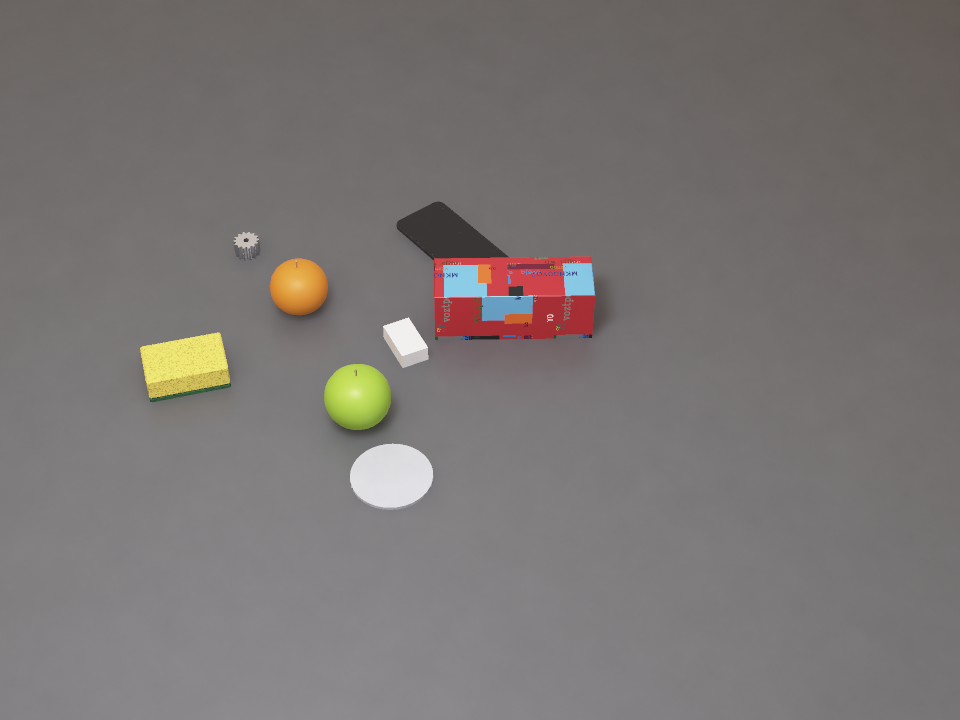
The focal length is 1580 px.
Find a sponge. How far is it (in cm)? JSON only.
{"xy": [185, 367], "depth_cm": 188.0}
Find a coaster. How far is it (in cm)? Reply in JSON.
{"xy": [391, 476], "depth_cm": 180.5}
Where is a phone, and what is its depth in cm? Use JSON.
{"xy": [446, 234], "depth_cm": 209.0}
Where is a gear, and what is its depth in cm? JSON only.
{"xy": [247, 246], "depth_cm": 205.3}
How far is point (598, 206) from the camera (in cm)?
214.3
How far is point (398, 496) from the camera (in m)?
1.784
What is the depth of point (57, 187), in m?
2.167
